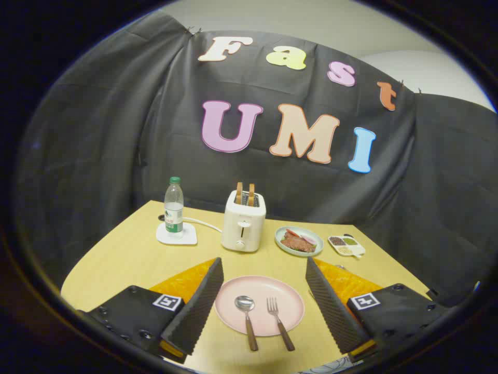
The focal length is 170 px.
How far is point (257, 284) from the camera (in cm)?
36.5
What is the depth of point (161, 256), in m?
0.38
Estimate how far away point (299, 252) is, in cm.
53.4
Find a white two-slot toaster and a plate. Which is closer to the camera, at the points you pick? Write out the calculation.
White two-slot toaster: pixel (243, 216), depth ~ 46.6 cm
Plate: pixel (280, 235), depth ~ 64.6 cm
Depths: 46.6 < 64.6
Closer: white two-slot toaster
